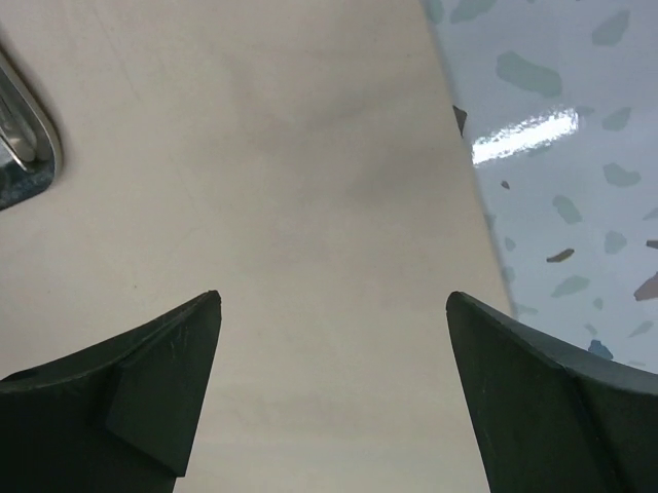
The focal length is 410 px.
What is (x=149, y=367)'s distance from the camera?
3.63 inches

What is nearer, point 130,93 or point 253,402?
point 130,93

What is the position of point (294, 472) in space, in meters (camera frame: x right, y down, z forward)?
(-0.039, 0.203, 0.370)

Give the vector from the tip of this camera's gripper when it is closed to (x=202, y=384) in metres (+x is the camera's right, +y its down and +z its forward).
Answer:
(-0.042, 0.024, -0.021)

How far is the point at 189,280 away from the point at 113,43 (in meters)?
0.142

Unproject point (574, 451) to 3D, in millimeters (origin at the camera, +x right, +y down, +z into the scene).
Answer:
(42, 35, 71)

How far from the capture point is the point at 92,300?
29.3cm

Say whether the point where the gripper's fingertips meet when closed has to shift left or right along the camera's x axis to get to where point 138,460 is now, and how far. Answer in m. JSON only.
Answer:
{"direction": "left", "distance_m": 0.042}

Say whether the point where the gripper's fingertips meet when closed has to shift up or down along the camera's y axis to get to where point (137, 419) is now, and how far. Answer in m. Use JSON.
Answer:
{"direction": "down", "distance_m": 0.018}

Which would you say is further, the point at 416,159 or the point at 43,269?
the point at 43,269

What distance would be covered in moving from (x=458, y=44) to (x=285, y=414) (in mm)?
285

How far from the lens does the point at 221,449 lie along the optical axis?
1.208ft

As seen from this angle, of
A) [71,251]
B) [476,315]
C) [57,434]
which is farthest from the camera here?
[71,251]

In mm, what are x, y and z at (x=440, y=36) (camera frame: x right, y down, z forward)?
(45, -94, 174)

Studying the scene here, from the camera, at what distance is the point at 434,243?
22.6cm

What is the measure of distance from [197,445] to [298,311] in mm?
203

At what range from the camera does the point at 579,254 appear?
216 mm

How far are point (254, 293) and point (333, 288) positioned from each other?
54 millimetres

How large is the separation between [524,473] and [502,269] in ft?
0.502

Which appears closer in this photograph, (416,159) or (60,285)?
(416,159)

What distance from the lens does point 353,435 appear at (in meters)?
0.328

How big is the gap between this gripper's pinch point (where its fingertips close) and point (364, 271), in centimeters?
9.5

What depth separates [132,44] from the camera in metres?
0.195

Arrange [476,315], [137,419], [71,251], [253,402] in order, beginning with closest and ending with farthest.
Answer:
1. [137,419]
2. [476,315]
3. [71,251]
4. [253,402]

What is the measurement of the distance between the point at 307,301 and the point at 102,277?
0.146 metres

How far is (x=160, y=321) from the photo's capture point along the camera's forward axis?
10.9cm

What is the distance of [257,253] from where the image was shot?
0.813 feet
